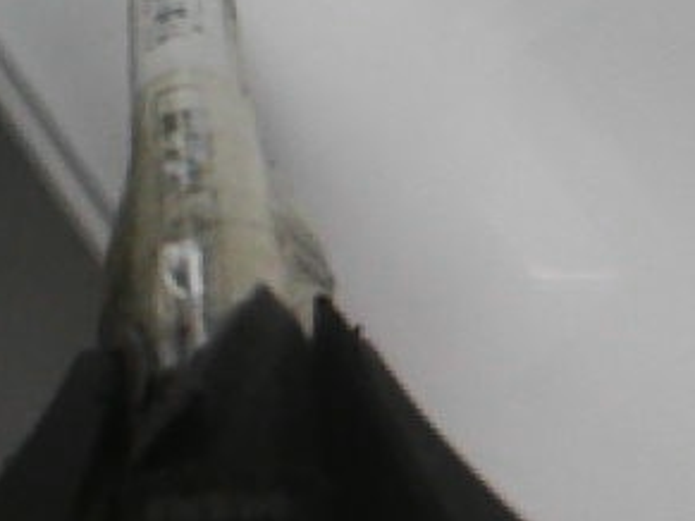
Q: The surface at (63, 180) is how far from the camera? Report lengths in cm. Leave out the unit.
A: 37.8
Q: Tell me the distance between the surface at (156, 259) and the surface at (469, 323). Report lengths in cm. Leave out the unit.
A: 18.6
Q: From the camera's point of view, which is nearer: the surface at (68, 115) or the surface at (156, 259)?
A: surface at (156, 259)
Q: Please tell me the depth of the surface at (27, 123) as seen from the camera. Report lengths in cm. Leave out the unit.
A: 37.9
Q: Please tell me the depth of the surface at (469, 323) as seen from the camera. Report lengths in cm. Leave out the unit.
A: 30.3
